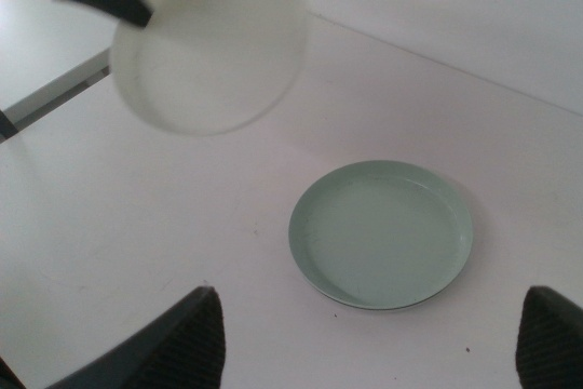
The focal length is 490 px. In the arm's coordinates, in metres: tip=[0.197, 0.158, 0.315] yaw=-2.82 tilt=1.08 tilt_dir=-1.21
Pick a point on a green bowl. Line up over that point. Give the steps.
Green bowl: pixel (380, 235)
Where the gripper would land: below the picture
Gap right in the picture ~ 0.008 m
Gap up in the picture ~ 0.255 m
Picture right, in the arm's axes = (cos(yaw), sin(yaw)) = (cos(-2.82), sin(-2.82)) = (-0.949, -0.316)
Picture up, in the arm's axes = (-sin(yaw), cos(yaw)) = (0.316, -0.949)
Move = gap right * picture right + gap up * picture up = 0.008 * (-0.949, -0.316) + 0.255 * (0.316, -0.949) = (0.073, -0.245) m
New position = tip + move = (0.197, 0.158) + (0.073, -0.245) = (0.270, -0.087) m
Distance to move = sqrt(0.073**2 + (-0.245)**2) = 0.256 m
Already lined up (within 0.02 m)? 0.256 >= 0.02, so no
